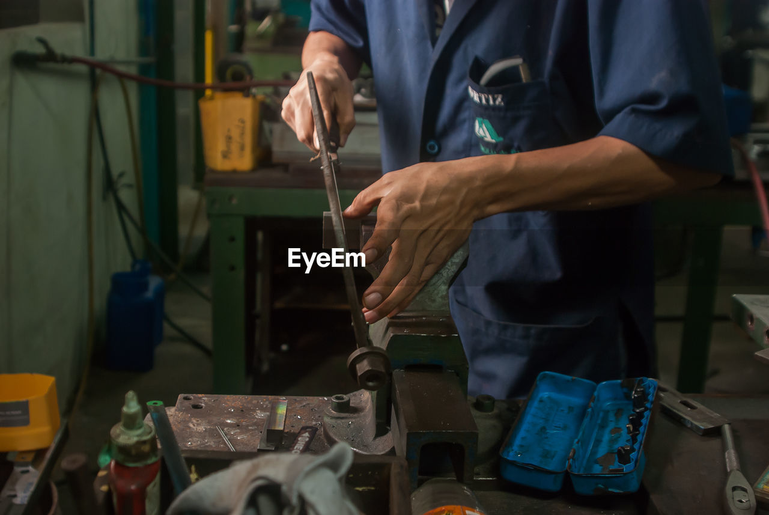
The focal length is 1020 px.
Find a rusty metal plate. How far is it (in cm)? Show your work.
Pixel: (241, 421)
Endpoints: (172, 424), (322, 418)
Apparent size = √((322 - 172)² + (424 - 418)²) = 150 px
True size ≈ 17.1 cm
Distance from the camera = focal length · true size / apparent size = 1020 · 17.1 / 150 = 116.3 cm
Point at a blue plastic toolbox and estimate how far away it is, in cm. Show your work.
Pixel: (580, 435)
Endpoints: (501, 457), (650, 415)
Apparent size = √((650 - 501)² + (457 - 415)²) = 155 px
True size ≈ 16.7 cm
Distance from the camera = focal length · true size / apparent size = 1020 · 16.7 / 155 = 109.9 cm
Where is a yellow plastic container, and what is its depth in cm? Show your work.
Pixel: (231, 131)
Endpoints: (227, 91), (234, 170)
Apparent size = √((234 - 227)² + (170 - 91)²) = 79 px
True size ≈ 14.6 cm
Distance from the camera = focal length · true size / apparent size = 1020 · 14.6 / 79 = 188.5 cm
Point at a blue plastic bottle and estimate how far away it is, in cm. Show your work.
Pixel: (134, 318)
Endpoints: (128, 369), (140, 259)
Apparent size = √((140 - 128)² + (369 - 259)²) = 111 px
True size ≈ 26.6 cm
Distance from the camera = focal length · true size / apparent size = 1020 · 26.6 / 111 = 244.4 cm
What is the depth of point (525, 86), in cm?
119.0
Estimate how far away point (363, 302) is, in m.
1.049
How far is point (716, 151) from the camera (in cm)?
109.4
